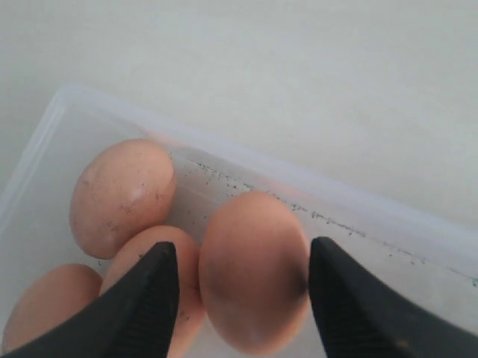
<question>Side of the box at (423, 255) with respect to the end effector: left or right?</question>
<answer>Right for the box at (423, 255).</answer>
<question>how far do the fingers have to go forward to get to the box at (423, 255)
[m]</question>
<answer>Looks like 0.025 metres.</answer>
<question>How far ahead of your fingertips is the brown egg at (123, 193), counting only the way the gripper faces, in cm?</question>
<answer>Close to 4.3 centimetres.</answer>
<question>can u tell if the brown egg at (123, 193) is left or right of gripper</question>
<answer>Easy: left.</answer>
